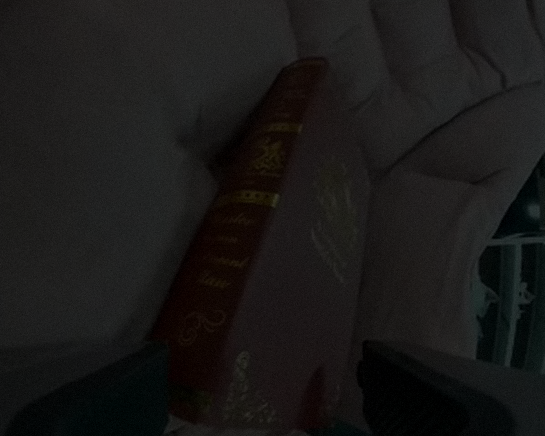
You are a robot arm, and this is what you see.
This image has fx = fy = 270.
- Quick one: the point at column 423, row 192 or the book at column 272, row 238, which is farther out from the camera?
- the point at column 423, row 192
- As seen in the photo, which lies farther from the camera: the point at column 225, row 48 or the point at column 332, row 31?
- the point at column 332, row 31
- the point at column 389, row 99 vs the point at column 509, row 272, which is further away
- the point at column 509, row 272
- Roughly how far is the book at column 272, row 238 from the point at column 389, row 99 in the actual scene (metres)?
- 0.343 m
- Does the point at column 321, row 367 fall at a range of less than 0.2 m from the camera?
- yes
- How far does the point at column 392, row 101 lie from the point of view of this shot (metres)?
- 0.372 m
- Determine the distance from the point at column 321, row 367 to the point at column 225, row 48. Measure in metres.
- 0.200 m
